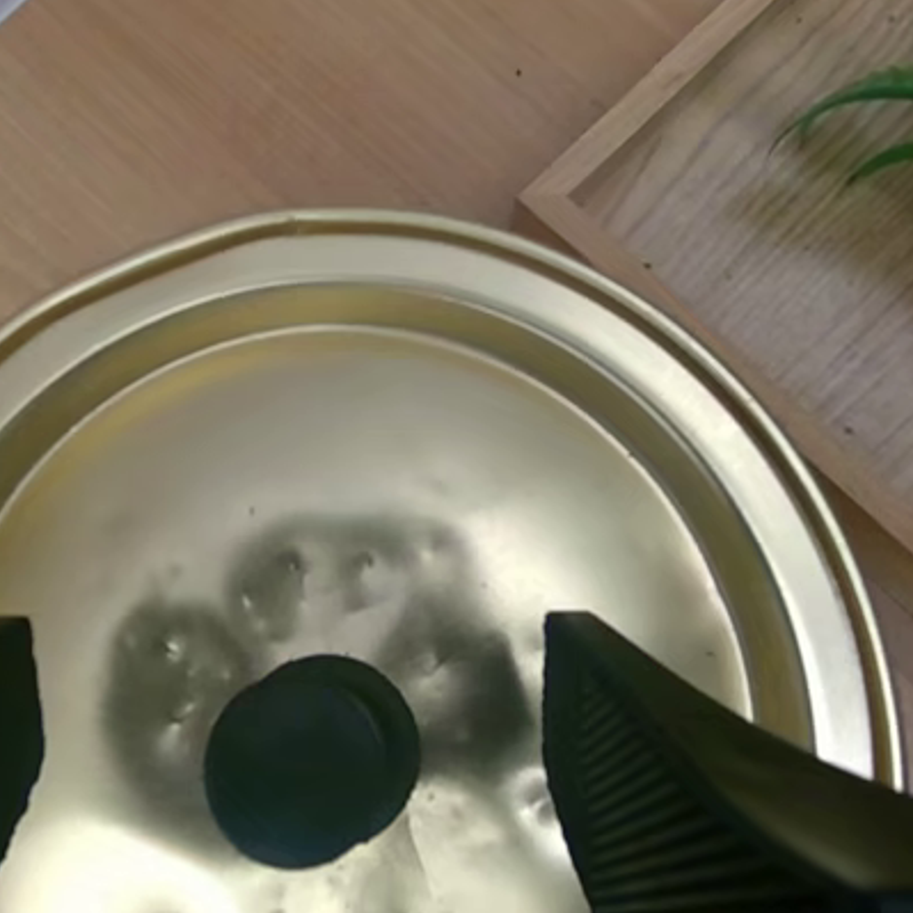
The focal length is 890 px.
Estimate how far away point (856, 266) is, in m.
0.208
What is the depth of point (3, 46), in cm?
24.5
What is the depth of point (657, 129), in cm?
21.7
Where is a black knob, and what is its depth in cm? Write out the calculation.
Location: (310, 758)
Endpoints: (263, 678), (356, 843)
Apparent size = √((356 − 263)² + (843 − 678)²) = 189 px
True size ≈ 2.3 cm
Depth = focal length × true size / apparent size = 890 × 2.3 / 189 = 10.8 cm
